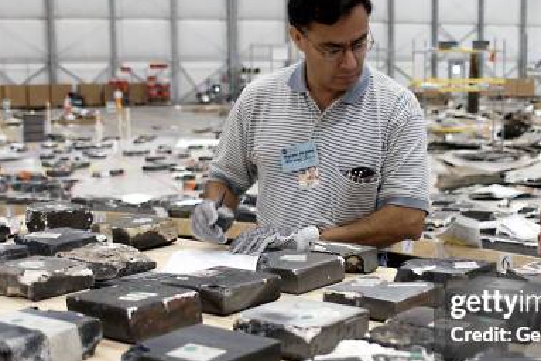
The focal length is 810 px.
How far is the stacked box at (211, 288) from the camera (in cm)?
173.1
